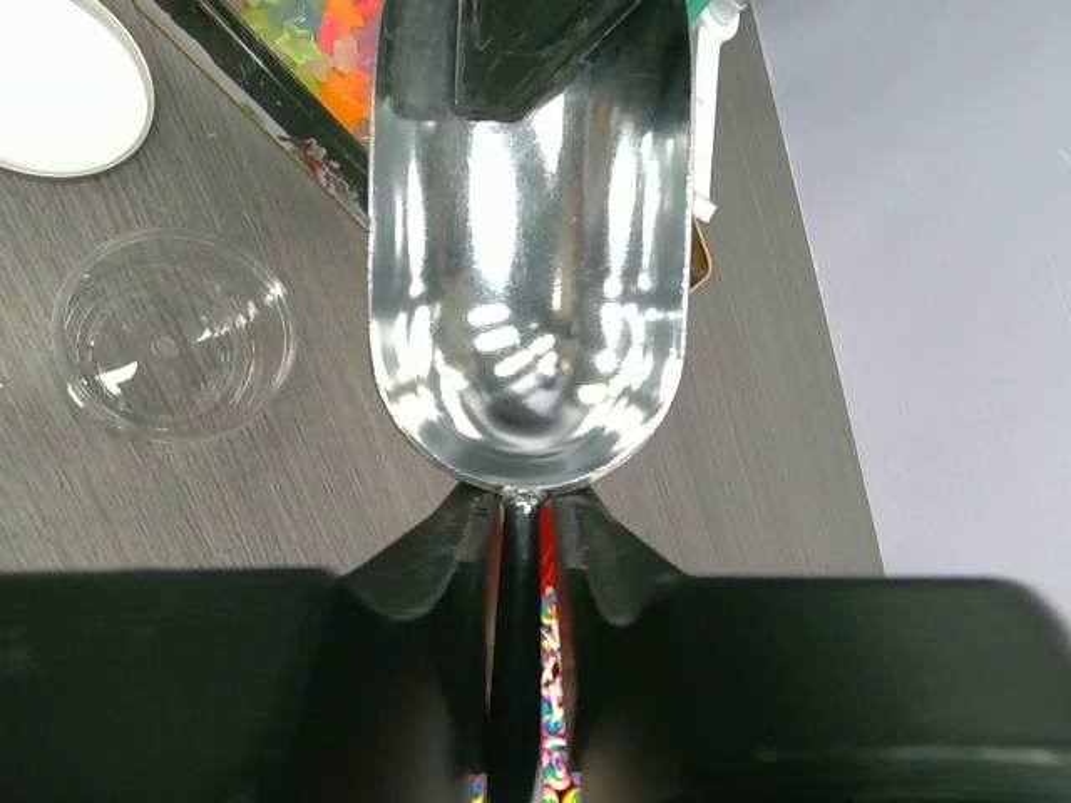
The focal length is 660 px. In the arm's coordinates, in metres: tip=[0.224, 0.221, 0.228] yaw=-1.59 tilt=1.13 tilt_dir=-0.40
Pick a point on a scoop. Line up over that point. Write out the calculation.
Scoop: pixel (529, 250)
Where the gripper would land: (254, 478)
Offset right in the image ≈ -0.020 m (as if seen from straight overhead; perspective puts the point's pixel right of the landing spot)
Offset up in the image ≈ 0.043 m
Image right, in the arm's axes = (cos(yaw), sin(yaw)) = (cos(-1.59), sin(-1.59)) = (-0.019, -1.000)
Image up, in the arm's axes = (-sin(yaw), cos(yaw)) = (1.000, -0.019)
Move = offset right × image right + offset up × image up = -0.020 × (-0.019, -1.000) + 0.043 × (1.000, -0.019) = (0.043, 0.019) m
Goal = tip + move = (0.224, 0.221) + (0.043, 0.019) = (0.267, 0.240) m
Distance to move = √(0.043² + 0.019²) = 0.047 m
Already lined up (within 0.02 m)? 0.047 ≥ 0.02, so no
